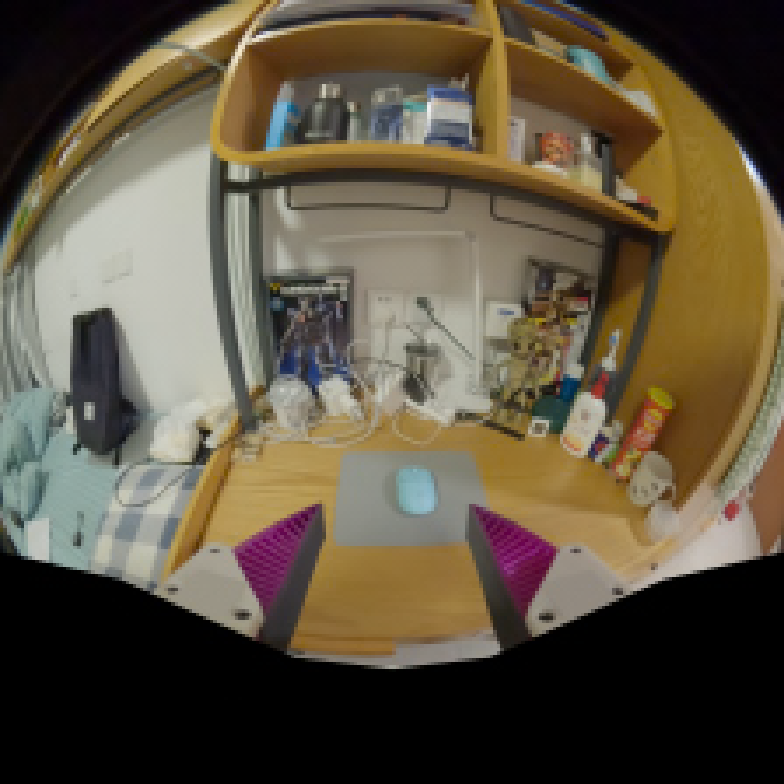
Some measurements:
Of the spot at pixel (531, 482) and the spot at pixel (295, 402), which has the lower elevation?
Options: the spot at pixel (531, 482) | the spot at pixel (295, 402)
the spot at pixel (531, 482)
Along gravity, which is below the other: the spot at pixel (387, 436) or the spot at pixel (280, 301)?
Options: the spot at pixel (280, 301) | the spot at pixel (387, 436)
the spot at pixel (387, 436)
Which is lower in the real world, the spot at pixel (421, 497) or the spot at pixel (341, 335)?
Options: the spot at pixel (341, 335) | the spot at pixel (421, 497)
the spot at pixel (421, 497)
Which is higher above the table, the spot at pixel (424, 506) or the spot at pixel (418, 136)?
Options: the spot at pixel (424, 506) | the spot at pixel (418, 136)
the spot at pixel (418, 136)
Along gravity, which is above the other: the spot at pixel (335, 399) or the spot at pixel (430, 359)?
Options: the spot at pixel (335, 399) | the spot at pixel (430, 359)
the spot at pixel (430, 359)
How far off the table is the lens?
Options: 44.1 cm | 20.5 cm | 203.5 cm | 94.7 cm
44.1 cm
